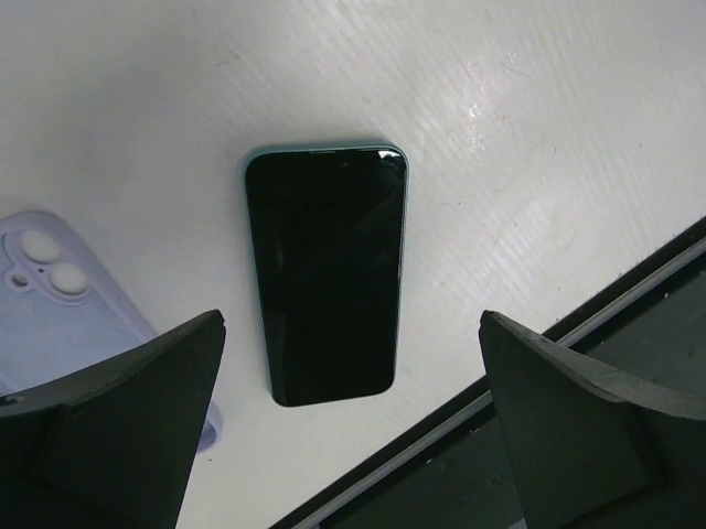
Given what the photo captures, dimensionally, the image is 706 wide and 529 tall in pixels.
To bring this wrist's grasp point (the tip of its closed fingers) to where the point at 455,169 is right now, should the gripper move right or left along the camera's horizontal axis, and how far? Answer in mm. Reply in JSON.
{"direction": "right", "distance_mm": 51}

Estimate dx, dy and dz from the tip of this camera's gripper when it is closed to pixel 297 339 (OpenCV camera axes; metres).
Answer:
(-0.024, 0.016, 0.073)

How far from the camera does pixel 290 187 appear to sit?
0.180 metres

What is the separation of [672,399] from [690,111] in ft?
0.639

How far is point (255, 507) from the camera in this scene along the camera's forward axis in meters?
0.296

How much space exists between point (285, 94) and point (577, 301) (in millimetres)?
202

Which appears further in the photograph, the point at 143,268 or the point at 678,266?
the point at 678,266

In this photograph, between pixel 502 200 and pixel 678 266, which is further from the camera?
pixel 678 266

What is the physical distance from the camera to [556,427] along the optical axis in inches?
3.65

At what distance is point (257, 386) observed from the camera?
23.9 cm

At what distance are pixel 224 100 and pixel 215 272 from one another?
76mm

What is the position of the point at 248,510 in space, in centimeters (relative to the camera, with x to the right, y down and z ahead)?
(-6.8, 16.2, 29.7)

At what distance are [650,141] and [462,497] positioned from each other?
275 millimetres

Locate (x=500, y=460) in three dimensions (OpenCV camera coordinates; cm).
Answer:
(11.2, 13.5, 31.3)

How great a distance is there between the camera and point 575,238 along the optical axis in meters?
0.229

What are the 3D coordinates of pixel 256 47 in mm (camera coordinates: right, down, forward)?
(-33, -83, 157)

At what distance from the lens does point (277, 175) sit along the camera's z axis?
17.7cm

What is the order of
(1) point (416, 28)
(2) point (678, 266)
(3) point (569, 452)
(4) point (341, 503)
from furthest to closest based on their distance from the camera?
(4) point (341, 503), (2) point (678, 266), (1) point (416, 28), (3) point (569, 452)

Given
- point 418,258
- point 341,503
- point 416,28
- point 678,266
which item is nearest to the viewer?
point 416,28

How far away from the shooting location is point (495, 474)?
0.322 metres

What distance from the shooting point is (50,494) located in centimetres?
6.7

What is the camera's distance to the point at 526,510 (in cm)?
10.9

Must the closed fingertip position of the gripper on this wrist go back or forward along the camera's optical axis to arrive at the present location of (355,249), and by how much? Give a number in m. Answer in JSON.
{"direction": "forward", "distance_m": 0.053}

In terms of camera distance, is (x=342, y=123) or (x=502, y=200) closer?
(x=342, y=123)

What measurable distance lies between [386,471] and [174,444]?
0.228 metres

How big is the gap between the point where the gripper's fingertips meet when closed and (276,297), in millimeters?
66

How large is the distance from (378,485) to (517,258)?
7.60 inches
